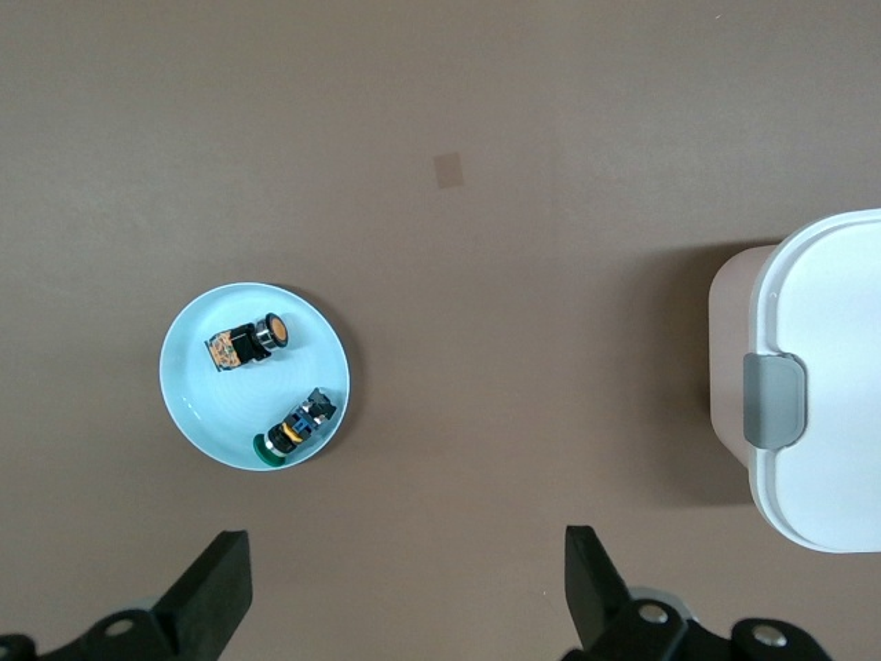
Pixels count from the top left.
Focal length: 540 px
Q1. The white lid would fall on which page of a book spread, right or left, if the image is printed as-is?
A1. Right

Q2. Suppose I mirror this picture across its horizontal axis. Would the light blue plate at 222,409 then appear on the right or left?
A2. Left

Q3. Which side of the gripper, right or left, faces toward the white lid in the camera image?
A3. Right

